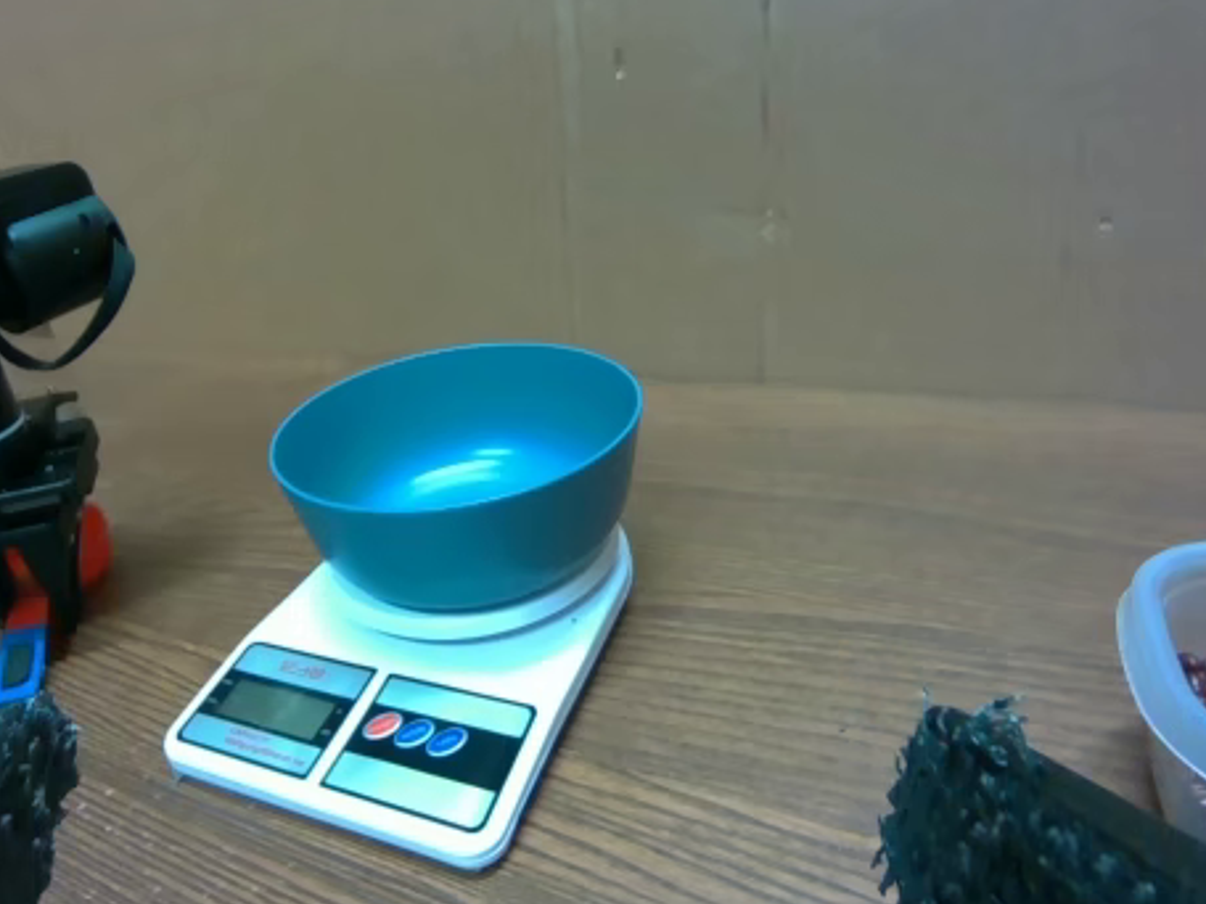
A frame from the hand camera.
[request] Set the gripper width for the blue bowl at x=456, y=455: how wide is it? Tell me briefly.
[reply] Looks like 15.4cm.
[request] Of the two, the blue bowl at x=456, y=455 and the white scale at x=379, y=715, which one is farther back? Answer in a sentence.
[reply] My answer is the blue bowl.
